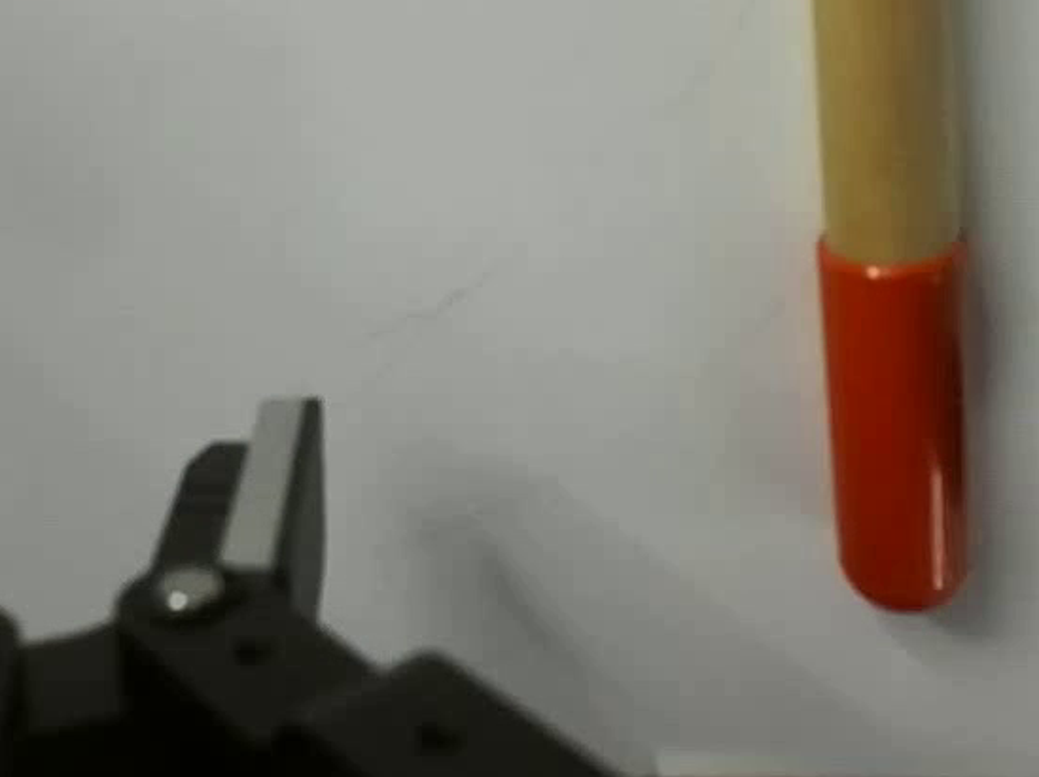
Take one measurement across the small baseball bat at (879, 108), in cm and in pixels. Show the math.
Actual span ≈ 1.4 cm
Edge pixels: (814, 111), (956, 105)
Span in the image = sqrt((956 - 814)^2 + (111 - 105)^2) = 142 px
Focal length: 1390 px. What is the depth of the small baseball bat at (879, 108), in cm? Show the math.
Distance = focal length * actual span / span in the image = 1390 * 1.4 / 142 = 13.7 cm
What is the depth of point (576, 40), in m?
0.151
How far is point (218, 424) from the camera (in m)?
0.181
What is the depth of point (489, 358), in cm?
17.1
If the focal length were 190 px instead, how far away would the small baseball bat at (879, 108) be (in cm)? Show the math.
Distance = focal length * actual span / span in the image = 190 * 1.4 / 142 = 1.9 cm
